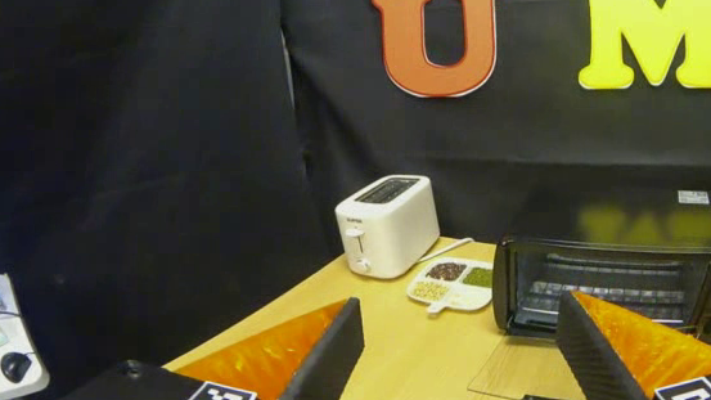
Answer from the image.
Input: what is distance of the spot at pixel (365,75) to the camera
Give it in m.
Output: about 0.871 m
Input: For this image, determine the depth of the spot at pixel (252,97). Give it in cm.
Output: about 87.7 cm
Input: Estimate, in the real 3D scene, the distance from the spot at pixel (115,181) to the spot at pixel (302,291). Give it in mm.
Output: about 440 mm
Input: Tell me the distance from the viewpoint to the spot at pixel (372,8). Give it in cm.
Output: about 81.7 cm
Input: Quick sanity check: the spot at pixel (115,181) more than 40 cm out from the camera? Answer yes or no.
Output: yes
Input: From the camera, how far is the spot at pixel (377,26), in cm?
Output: about 82.9 cm
